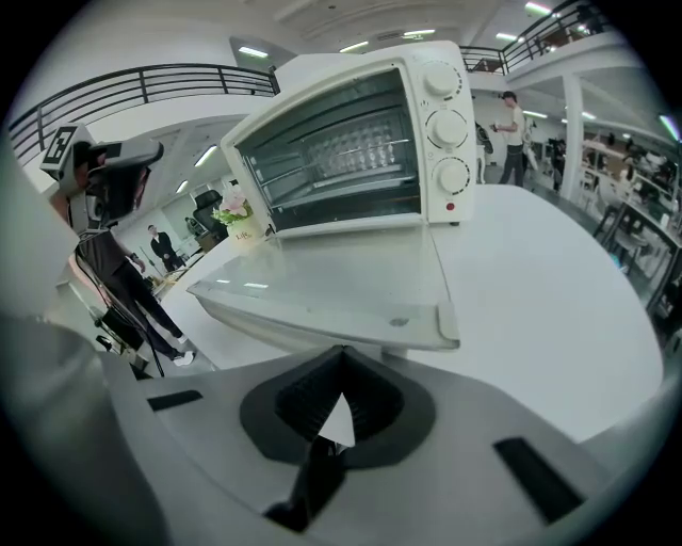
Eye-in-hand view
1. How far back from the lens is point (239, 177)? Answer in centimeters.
Approximately 27.5 cm.
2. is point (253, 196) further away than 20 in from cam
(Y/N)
N
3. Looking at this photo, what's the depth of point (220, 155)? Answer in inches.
Somewhere near 142.3 in.
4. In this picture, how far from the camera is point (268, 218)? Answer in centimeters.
It's roughly 34.1 cm from the lens.
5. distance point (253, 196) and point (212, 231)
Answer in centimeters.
They're about 192.3 cm apart.
